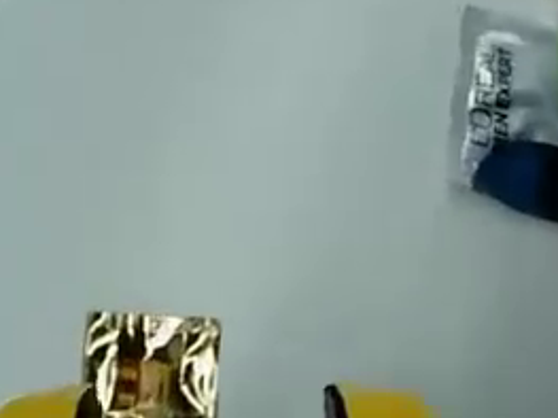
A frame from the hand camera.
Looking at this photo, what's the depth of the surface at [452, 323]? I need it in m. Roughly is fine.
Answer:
It's roughly 0.17 m from the lens.
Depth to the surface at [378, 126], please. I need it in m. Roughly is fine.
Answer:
That's 0.21 m.
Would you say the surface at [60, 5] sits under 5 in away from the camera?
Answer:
no
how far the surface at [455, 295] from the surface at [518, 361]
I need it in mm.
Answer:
Roughly 42 mm.
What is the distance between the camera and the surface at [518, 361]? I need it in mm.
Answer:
163 mm, roughly.
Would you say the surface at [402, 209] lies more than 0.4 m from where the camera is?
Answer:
no
